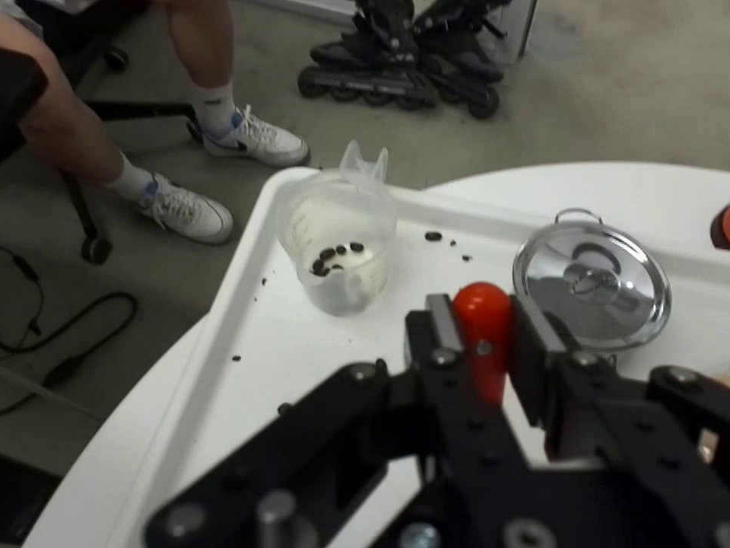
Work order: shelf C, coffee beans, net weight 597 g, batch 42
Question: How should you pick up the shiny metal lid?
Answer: Grip it by the knob in its centre and lift it straight up.

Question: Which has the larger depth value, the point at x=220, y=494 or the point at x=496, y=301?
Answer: The point at x=496, y=301.

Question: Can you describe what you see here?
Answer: A black gripper holds a red object over a white tray with a clear plastic cup, a lidded metal pot and scattered dark bits, while someone in white sneakers sits nearby.

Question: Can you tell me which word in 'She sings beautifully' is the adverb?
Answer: Beautifully

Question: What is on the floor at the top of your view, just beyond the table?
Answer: A pair of black inline skates

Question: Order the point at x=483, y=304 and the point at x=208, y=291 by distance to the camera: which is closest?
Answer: The point at x=483, y=304.

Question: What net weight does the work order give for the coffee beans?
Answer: 597 g

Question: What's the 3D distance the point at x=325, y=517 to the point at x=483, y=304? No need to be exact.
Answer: Approximately 0.08m.

